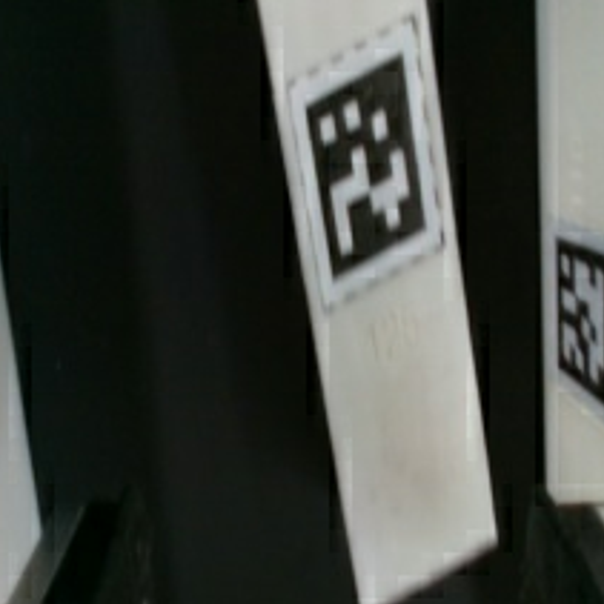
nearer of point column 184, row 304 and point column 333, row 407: point column 333, row 407
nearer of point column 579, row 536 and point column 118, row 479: point column 579, row 536
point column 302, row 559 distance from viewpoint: 127 mm
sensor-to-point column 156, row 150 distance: 113 mm
